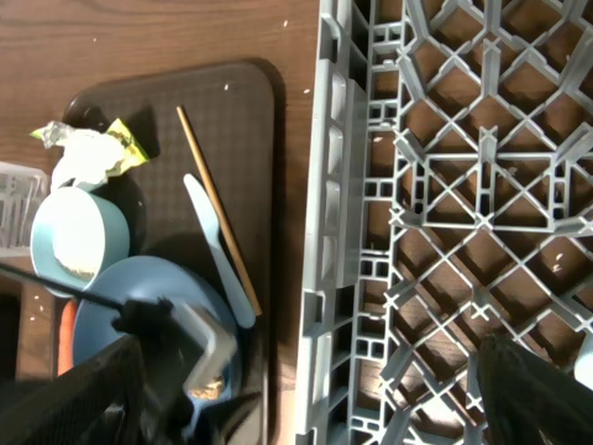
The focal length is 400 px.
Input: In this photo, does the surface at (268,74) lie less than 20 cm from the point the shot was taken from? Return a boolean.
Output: False
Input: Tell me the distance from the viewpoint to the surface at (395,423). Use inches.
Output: About 12.0 in
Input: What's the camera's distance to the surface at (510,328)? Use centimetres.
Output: About 29.5 cm
